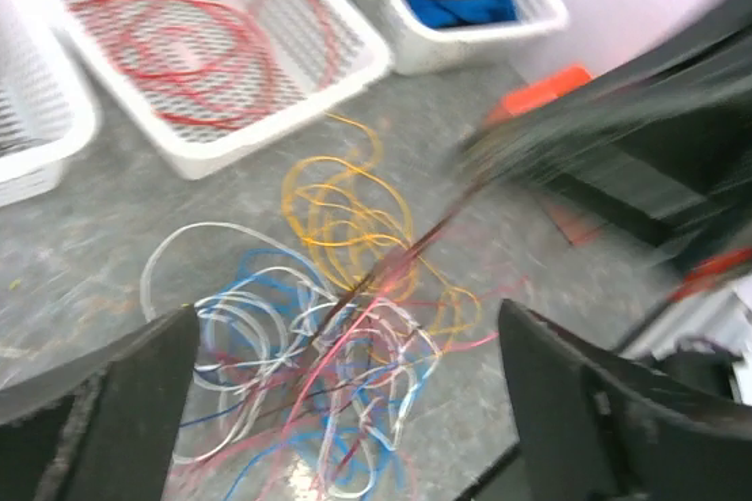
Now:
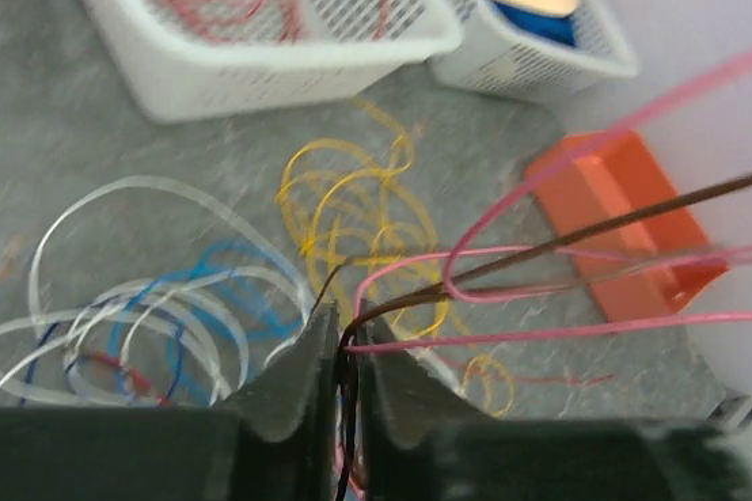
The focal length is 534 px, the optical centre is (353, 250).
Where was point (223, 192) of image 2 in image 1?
[244, 215]
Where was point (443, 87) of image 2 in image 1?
[404, 76]
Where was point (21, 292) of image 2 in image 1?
[140, 312]
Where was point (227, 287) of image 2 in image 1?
[260, 281]
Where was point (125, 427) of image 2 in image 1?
on the gripper
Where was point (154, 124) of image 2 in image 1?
[189, 181]
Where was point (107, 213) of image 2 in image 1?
[176, 252]
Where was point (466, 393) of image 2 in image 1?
[441, 317]
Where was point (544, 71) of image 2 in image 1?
[479, 46]
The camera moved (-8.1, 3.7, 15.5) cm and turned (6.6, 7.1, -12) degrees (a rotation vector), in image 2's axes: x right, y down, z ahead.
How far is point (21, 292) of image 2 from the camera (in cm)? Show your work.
In image 1: (140, 312)
Lens distortion: small
Corrected for the turn = (140, 312) rotated by (-6.6, -7.1, 12) degrees = (39, 324)
Disparity in y = 324 - 292 = 32 px
Pixels from centre = 324 - 250 = 74 px
Depth = (focal length · move down - pixels from centre · move ahead) / disparity = (534 · 3.7 - 74 · 15.5) / 32 = (1975.8 - 1147) / 32 = 828.8 / 32 = 25.9 cm
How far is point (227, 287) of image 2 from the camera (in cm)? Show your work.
In image 1: (260, 281)
Lens distortion: small
Corrected for the turn = (260, 281) rotated by (-6.6, -7.1, 12) degrees = (178, 317)
Disparity in x = 178 - 227 = -49 px
Pixels from centre = 178 - 353 = -175 px
Depth = (focal length · move right - pixels from centre · move ahead) / disparity = (534 · (-8.1) - (-175) · 15.5) / (-49) = (-4325.4 - (-2712.5)) / (-49) = -1612.9 / (-49) = 32.9 cm
